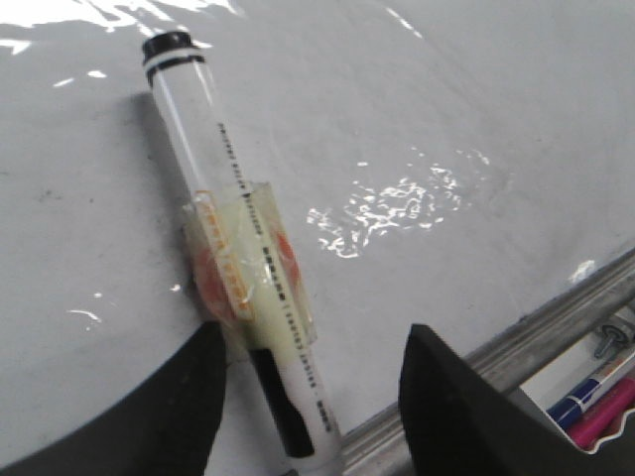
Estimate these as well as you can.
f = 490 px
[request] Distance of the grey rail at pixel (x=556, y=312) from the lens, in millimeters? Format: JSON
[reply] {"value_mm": 220}
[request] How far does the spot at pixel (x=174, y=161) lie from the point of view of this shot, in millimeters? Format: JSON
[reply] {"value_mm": 146}
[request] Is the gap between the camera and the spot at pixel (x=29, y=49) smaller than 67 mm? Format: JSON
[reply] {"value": false}
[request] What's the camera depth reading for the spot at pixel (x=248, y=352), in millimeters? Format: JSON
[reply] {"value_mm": 134}
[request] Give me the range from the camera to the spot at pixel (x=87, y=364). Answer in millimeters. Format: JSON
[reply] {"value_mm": 130}
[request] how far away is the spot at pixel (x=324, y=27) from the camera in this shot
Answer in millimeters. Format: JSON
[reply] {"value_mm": 178}
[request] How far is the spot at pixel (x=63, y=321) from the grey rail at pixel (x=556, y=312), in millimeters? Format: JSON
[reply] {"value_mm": 196}
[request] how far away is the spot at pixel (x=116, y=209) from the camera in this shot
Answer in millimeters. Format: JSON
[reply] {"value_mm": 137}
